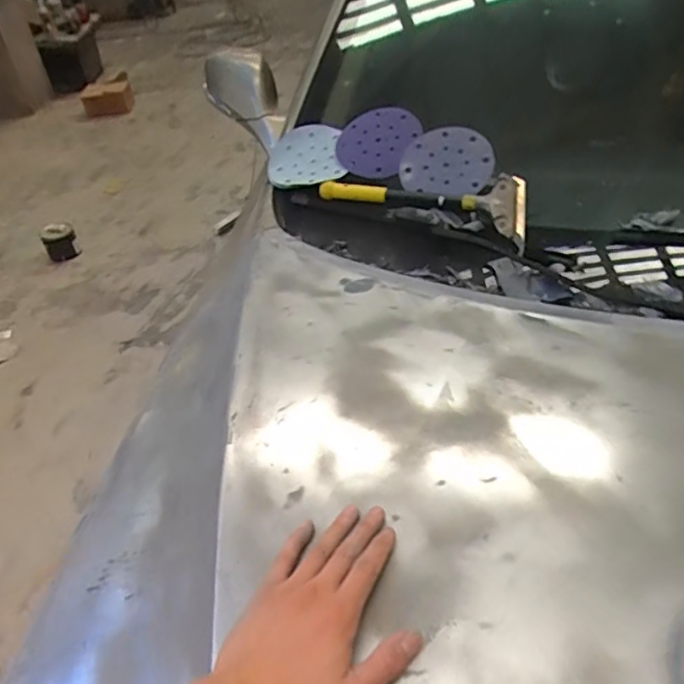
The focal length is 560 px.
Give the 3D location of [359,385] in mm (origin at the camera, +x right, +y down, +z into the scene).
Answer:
(19, 47, 601)

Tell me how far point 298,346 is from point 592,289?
422 millimetres

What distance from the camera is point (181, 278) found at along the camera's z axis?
2.563m

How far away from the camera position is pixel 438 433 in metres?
0.544

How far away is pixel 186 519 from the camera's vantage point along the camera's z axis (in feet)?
1.749

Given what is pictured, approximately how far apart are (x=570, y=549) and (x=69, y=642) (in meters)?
0.430

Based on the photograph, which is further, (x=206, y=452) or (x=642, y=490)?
(x=206, y=452)

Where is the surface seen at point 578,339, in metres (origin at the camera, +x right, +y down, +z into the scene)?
(0.260, -0.002, 0.617)

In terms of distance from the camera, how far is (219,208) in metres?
2.794

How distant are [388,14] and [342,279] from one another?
85.37 inches

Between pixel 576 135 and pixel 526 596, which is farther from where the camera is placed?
pixel 576 135

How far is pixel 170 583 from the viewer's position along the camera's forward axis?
0.499 metres

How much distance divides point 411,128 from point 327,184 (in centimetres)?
16.5

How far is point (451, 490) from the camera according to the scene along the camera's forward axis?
1.626ft

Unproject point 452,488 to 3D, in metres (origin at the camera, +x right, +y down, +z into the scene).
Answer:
(0.098, 0.129, 0.497)

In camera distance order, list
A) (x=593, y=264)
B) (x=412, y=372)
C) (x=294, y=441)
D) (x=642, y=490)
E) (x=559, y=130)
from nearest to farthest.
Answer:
1. (x=642, y=490)
2. (x=294, y=441)
3. (x=412, y=372)
4. (x=593, y=264)
5. (x=559, y=130)

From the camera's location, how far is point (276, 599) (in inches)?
16.50

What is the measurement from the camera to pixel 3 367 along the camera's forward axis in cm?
210.7

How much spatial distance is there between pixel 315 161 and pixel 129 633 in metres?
0.737

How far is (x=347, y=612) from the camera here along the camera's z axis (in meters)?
0.402

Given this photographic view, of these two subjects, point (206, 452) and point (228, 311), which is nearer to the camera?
point (206, 452)

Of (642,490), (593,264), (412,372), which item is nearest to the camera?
(642,490)

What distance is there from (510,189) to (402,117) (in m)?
0.222
